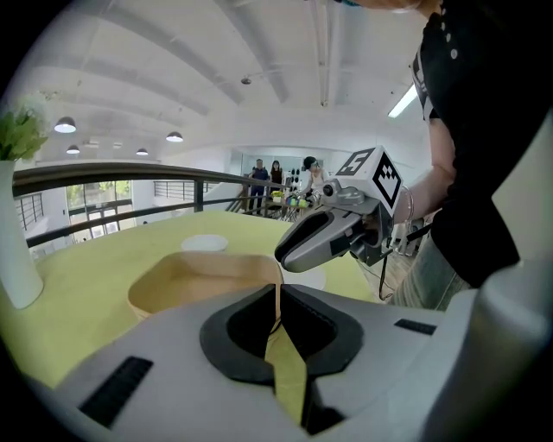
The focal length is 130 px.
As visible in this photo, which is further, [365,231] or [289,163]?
[289,163]

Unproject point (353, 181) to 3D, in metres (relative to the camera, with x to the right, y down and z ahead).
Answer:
(0.094, -0.049, 0.143)

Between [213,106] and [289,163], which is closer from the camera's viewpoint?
[213,106]

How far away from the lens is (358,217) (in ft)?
0.440

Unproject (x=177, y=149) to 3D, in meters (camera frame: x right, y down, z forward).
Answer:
(-4.065, -2.922, 4.159)

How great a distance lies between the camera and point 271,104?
10.411ft

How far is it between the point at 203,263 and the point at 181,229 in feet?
1.182

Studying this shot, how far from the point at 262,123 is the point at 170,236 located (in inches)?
169.95

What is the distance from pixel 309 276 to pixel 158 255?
1.172 feet

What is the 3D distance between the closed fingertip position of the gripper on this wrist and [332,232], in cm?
7.2

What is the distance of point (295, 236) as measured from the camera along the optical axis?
7.14 inches

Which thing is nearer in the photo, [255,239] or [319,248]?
[319,248]

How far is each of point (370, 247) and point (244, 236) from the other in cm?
38.5

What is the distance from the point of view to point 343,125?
2.836 meters

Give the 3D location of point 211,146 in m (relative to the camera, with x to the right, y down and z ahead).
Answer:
(-2.345, -2.667, 3.972)

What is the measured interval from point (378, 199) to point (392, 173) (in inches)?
1.94

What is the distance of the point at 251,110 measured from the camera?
335.0 centimetres

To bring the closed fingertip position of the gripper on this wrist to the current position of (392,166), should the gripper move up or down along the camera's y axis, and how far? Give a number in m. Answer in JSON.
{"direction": "up", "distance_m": 0.125}

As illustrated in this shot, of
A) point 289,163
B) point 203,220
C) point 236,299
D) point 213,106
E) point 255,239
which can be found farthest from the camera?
point 289,163

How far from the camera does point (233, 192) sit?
3.612 m

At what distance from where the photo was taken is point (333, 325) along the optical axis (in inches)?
1.98

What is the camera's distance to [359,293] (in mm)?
221

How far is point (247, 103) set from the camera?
3.227 metres

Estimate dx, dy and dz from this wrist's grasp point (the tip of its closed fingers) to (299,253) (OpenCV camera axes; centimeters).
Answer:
(1.6, -1.8, 2.9)

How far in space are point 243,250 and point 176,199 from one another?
600.3 cm

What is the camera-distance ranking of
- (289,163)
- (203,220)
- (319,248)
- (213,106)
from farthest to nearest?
(289,163), (213,106), (203,220), (319,248)

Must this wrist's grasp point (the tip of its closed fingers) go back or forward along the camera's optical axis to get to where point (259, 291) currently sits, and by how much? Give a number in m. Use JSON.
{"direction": "back", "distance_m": 0.020}
